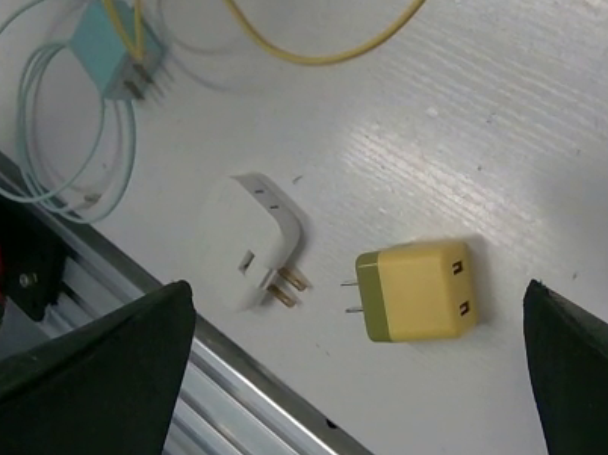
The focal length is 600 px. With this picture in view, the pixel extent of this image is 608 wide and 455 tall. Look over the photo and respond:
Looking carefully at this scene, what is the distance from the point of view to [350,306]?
302 millimetres

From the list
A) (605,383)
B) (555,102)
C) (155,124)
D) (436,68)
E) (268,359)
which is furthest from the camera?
(155,124)

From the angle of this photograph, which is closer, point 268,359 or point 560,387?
point 560,387

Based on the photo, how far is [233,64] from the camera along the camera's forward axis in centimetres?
32.9

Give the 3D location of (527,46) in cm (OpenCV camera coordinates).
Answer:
(9.0, -7.3, 23.0)

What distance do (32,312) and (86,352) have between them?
1.322 ft

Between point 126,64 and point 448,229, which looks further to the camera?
point 126,64

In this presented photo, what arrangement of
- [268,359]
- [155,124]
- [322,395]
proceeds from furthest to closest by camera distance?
[155,124] > [268,359] > [322,395]

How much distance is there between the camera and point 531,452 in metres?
0.25

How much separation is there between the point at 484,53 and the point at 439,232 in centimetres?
8.0

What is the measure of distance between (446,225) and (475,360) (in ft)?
0.20

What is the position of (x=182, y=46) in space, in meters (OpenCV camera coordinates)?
(-0.069, -0.105, 0.352)

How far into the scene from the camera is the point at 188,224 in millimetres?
369

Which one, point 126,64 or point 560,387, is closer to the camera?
point 560,387

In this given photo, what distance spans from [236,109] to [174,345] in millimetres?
212

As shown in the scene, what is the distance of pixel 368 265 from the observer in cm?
26.1

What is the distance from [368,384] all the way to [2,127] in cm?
35.6

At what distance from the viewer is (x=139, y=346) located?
4.78 inches

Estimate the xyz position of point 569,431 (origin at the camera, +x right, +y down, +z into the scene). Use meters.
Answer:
(0.050, 0.038, 0.106)

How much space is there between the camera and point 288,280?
0.32m

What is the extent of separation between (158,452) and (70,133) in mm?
345

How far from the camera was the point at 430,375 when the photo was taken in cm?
27.8

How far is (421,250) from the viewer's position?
248mm
